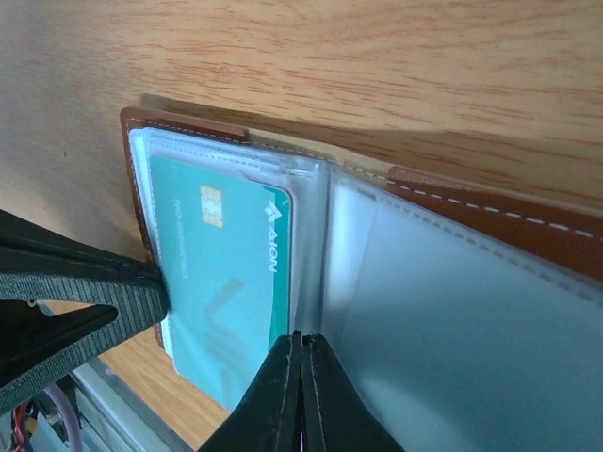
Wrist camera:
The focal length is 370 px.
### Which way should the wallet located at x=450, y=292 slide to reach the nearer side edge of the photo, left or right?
right

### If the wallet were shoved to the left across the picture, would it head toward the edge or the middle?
the middle

